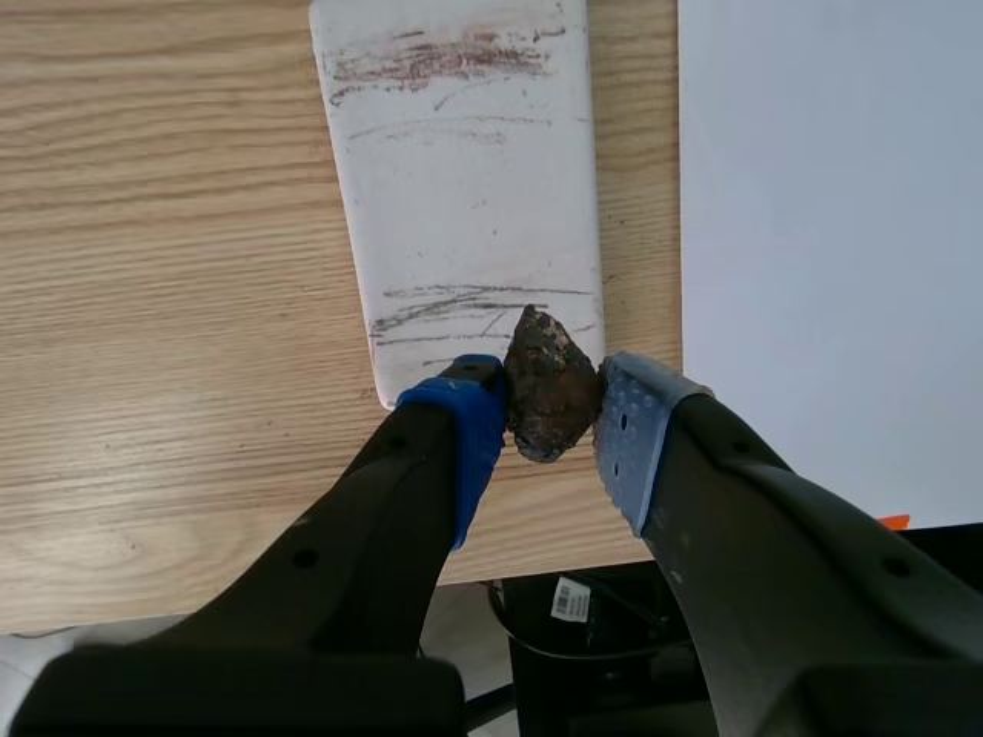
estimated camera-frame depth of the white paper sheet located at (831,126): 14.9 centimetres
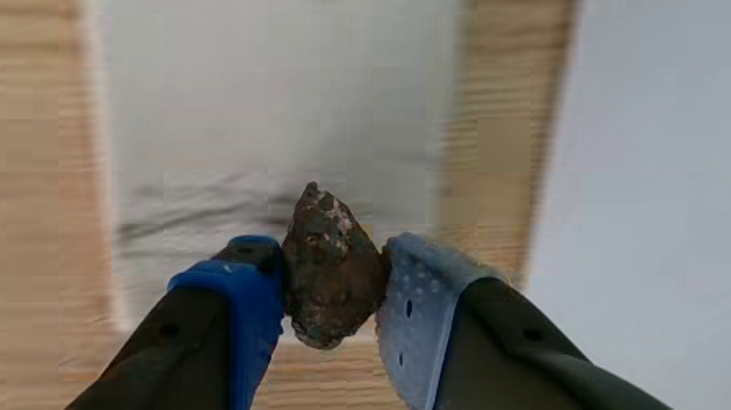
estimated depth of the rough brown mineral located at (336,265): 12.4 centimetres
